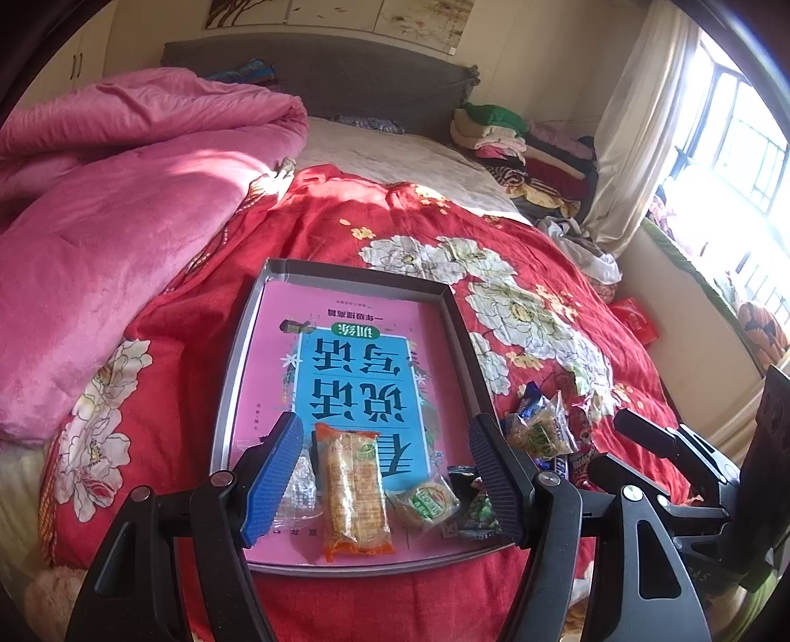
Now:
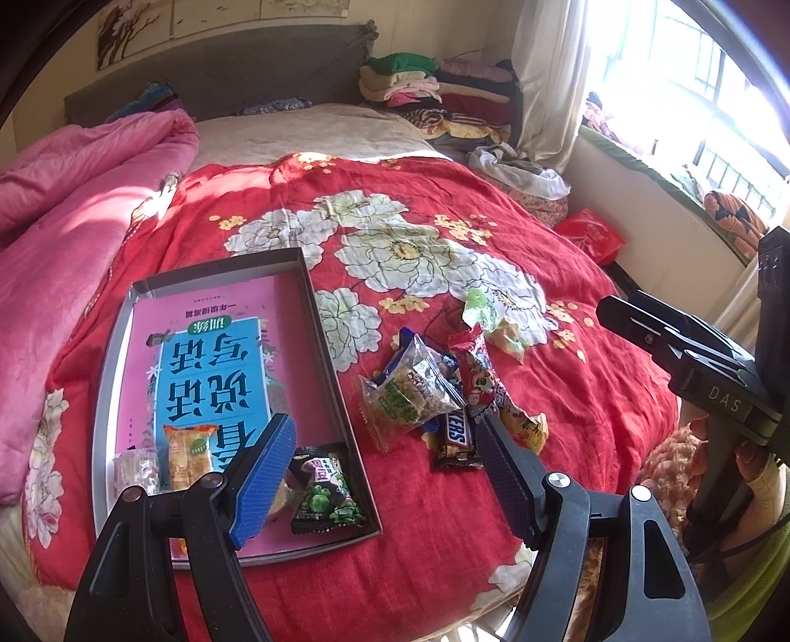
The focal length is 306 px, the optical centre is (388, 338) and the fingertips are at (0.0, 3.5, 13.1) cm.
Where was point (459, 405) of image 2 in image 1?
[573, 450]
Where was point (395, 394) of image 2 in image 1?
[541, 434]
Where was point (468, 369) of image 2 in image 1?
[579, 424]
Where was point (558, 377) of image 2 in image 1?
[620, 443]
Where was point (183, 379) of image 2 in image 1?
[330, 378]
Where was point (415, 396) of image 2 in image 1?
[553, 438]
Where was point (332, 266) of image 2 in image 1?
[464, 310]
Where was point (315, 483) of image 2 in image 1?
[484, 497]
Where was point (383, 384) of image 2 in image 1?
[530, 424]
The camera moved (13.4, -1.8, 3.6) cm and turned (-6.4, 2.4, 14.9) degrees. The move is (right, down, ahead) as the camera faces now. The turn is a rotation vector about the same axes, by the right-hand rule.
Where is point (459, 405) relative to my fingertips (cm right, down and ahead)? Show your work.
In image 1: (573, 450)
Lens distortion: too large to triangulate
Depth by eye ≈ 22.2 cm
Right of the camera ≈ 5.3 cm
Down from the camera ≈ 5.0 cm
Offset = (right, down, depth) - fingertips = (5.3, 5.0, 22.2) - (0.0, 3.5, 13.1) = (5.3, 1.5, 9.1) cm
Between the fingers? no
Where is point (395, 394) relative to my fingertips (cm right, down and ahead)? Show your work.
In image 1: (541, 434)
Lens distortion: too large to triangulate
Depth by eye ≈ 21.2 cm
Right of the camera = (x - centre x) × depth / focal length = (395 - 388) × 21.2 / 306 = 0.5 cm
Down from the camera = (y - centre y) × depth / focal length = (394 - 338) × 21.2 / 306 = 3.9 cm
Offset = (right, down, depth) - fingertips = (0.5, 3.9, 21.2) - (0.0, 3.5, 13.1) = (0.5, 0.4, 8.1) cm
Between the fingers? no
